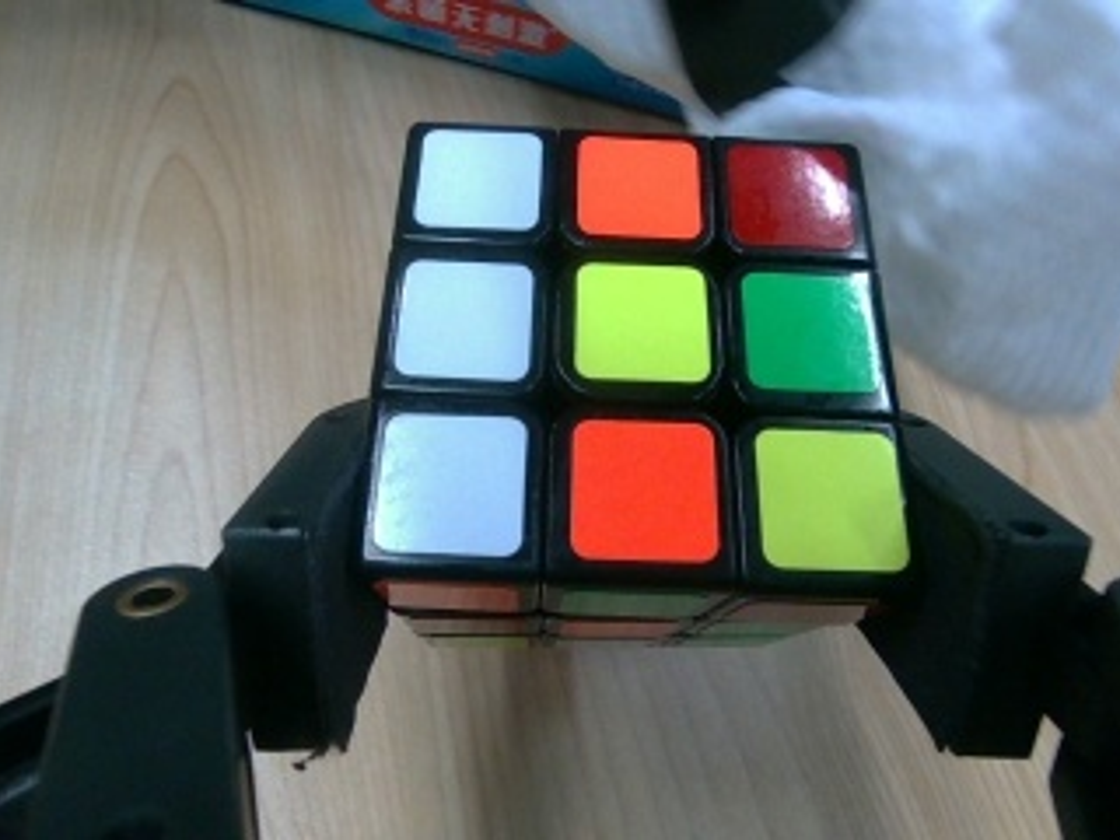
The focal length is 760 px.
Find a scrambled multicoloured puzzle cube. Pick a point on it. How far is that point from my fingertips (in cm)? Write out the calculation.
Where the fingertips would meet: pixel (598, 463), depth ≈ 11.2 cm
Scrambled multicoloured puzzle cube: pixel (638, 495), depth ≈ 6.8 cm
Ahead = object depth − fingertip depth = 6.8 − 11.2 = -4.4 cm
Right of the fingertips ≈ 0.0 cm
Down from the fingertips ≈ 0.0 cm
Straight-line distance = √(ahead² + right² + down²) = √((-4.4)² + 0.0² + 0.0²) = 4.4 cm
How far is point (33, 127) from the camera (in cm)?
20.4
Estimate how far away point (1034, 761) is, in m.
0.177
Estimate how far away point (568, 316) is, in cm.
7.6
